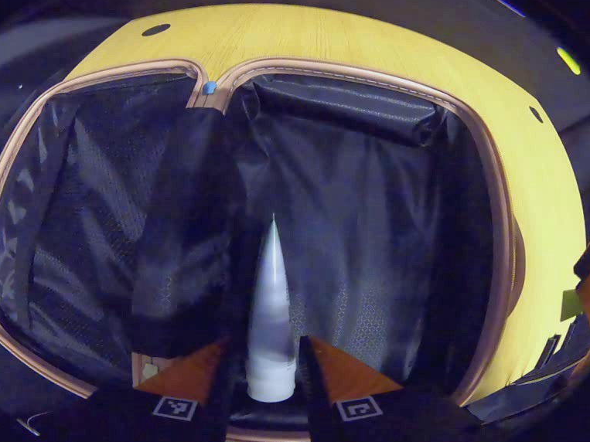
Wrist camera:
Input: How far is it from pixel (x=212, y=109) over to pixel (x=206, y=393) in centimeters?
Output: 17.9 cm
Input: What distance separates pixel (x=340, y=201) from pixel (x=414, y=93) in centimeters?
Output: 13.3 cm
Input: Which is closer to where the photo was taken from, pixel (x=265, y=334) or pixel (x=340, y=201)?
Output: pixel (x=265, y=334)
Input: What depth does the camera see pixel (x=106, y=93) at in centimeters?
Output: 16.0 cm
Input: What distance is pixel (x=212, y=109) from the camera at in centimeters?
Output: 14.3 cm
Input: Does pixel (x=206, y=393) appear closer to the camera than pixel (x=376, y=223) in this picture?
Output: yes
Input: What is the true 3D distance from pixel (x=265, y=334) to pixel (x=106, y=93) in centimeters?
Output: 27.8 cm
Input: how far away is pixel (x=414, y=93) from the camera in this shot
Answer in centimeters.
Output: 17.3 cm
